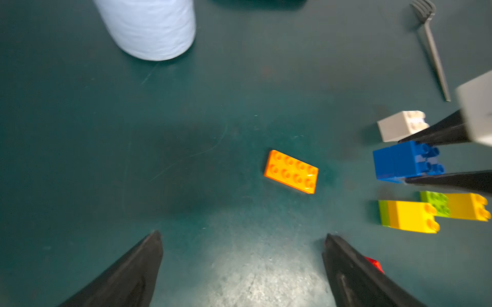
Q1. Is the green brick near (383, 204)'s pixel x-coordinate less than half the image width?
A. no B. yes
A1. A

Q2. If the camera had to dodge the green brick near (383, 204), which way should it dodge, right or left?
A. right B. left
A2. B

